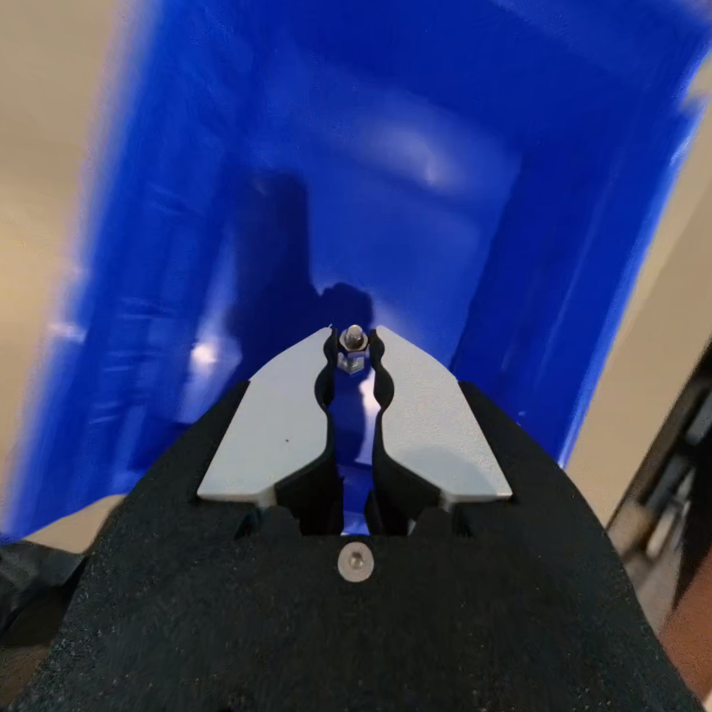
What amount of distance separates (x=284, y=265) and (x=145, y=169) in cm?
9.4

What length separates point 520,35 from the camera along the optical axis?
14.8 cm

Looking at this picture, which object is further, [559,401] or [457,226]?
[457,226]

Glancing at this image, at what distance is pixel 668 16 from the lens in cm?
12.4

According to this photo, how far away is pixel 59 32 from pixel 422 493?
309mm

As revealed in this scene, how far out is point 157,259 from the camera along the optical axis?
0.439 ft

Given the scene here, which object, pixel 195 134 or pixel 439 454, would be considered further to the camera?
pixel 195 134

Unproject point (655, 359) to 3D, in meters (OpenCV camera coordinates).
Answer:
(0.252, 0.003, 0.252)

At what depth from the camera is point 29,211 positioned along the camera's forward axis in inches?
7.25

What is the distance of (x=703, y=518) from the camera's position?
0.752ft

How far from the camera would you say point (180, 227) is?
0.144 m

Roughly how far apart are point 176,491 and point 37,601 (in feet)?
1.267

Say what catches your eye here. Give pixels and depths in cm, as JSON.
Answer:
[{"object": "blue bin", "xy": [424, 173], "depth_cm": 20.8}]

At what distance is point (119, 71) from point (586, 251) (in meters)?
0.289

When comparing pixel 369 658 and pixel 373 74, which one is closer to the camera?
pixel 369 658

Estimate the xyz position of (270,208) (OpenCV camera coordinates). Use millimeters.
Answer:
(-56, -96, 195)

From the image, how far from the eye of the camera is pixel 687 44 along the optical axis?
0.130 m

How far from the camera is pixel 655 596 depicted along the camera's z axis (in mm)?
253
